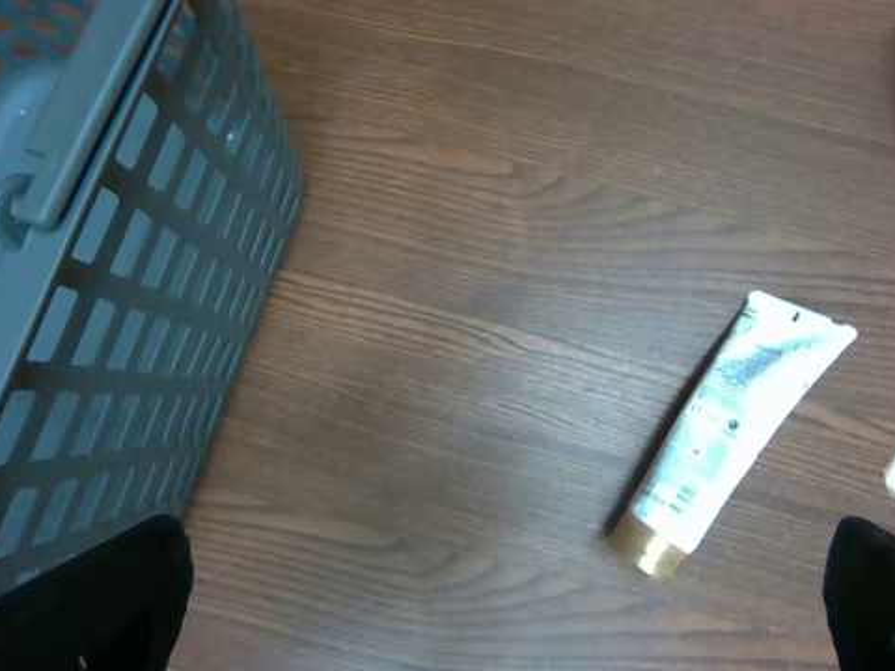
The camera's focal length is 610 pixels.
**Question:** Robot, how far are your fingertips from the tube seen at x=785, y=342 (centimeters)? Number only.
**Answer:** 37.3

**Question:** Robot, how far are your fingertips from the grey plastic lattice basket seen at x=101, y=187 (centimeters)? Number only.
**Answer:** 19.4

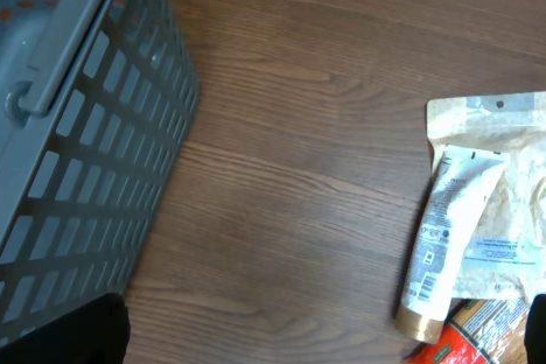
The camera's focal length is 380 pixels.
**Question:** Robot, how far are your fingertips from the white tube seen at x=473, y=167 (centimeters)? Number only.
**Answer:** 35.7

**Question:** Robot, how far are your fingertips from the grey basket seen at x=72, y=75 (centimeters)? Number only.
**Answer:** 17.5

